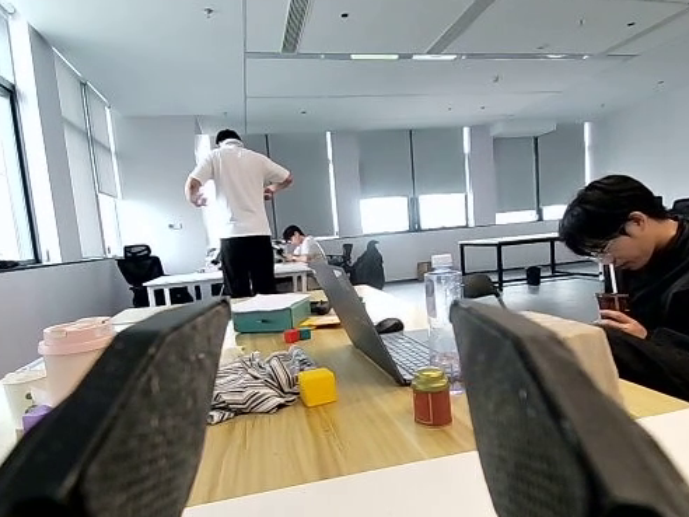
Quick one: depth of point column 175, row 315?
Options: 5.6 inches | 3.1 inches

3.1 inches

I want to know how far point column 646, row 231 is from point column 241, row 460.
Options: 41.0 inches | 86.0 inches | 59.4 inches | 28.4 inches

41.0 inches

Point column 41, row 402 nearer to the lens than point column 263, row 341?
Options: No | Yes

Yes

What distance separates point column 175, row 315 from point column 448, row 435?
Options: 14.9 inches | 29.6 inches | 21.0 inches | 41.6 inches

21.0 inches

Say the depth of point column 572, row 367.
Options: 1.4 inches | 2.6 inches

2.6 inches

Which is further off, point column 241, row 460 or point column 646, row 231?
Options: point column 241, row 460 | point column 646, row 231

point column 646, row 231

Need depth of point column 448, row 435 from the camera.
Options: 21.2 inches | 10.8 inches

21.2 inches

